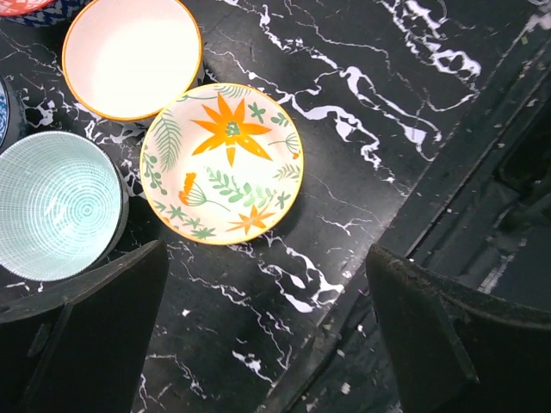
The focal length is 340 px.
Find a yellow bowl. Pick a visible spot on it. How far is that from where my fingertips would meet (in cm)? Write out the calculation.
Where the fingertips would meet: pixel (265, 251), depth ~ 14.9 cm
Yellow bowl: pixel (133, 52), depth ~ 27.2 cm
Forward = object depth - fingertip depth = 27.2 - 14.9 = 12.3 cm
Right of the fingertips ~ -10.9 cm
Down from the fingertips ~ -14.6 cm
Total distance = sqrt(forward**2 + right**2 + down**2) = sqrt(12.3**2 + (-10.9)**2 + (-14.6)**2) = 22.0 cm
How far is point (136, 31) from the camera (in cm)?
27.1
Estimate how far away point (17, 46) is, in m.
0.325
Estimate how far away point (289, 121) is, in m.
0.245
